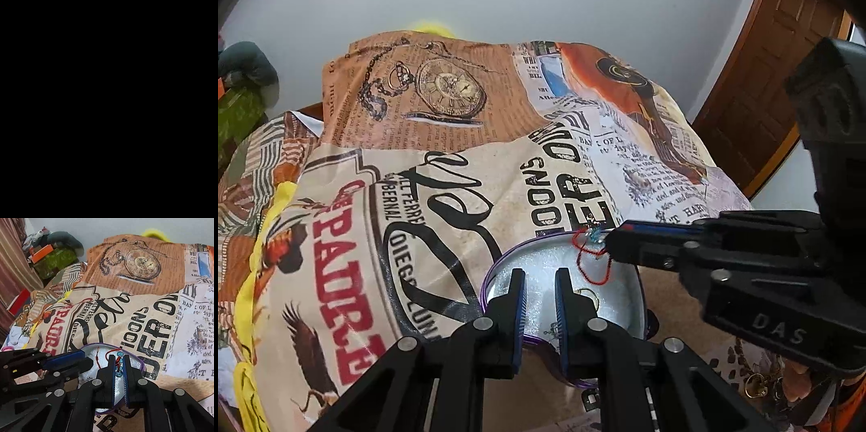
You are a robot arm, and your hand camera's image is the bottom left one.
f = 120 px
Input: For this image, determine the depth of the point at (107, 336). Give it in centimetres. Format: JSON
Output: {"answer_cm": 20.0}
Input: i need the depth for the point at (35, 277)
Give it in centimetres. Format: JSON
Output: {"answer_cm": 137.7}
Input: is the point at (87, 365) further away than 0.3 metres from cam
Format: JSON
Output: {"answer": false}
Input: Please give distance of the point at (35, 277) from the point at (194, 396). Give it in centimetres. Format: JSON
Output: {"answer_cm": 186.9}
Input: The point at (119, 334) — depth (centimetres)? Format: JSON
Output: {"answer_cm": 19.6}
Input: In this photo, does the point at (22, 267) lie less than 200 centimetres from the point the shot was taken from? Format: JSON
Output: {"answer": true}
